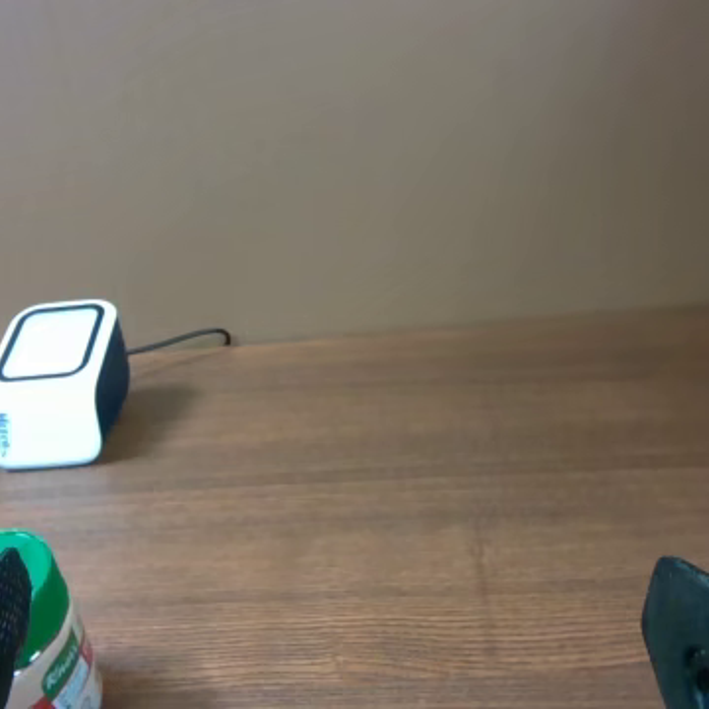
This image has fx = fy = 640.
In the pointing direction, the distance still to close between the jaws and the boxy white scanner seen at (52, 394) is 328 mm.
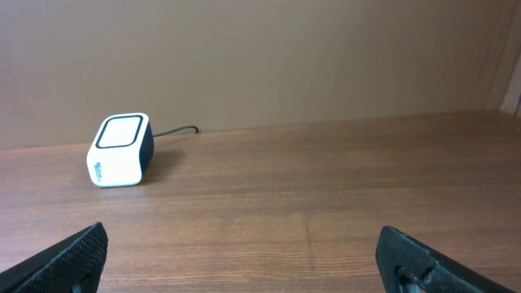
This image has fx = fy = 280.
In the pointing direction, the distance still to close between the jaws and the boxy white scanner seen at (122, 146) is 344 mm.
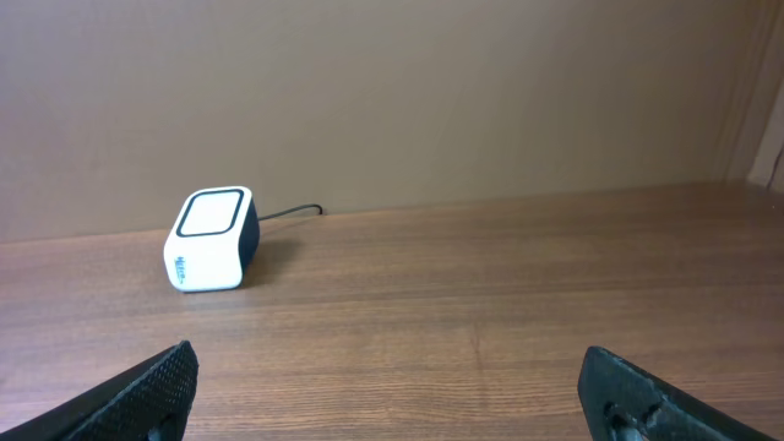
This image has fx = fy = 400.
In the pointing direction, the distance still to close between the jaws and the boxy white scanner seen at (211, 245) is 328 mm.
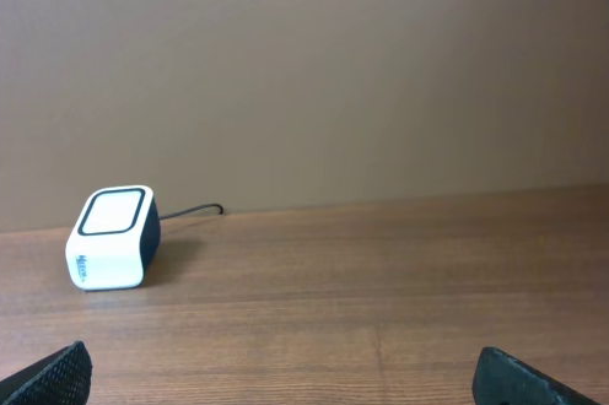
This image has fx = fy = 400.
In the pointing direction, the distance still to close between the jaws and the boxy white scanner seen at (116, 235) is 343 mm.
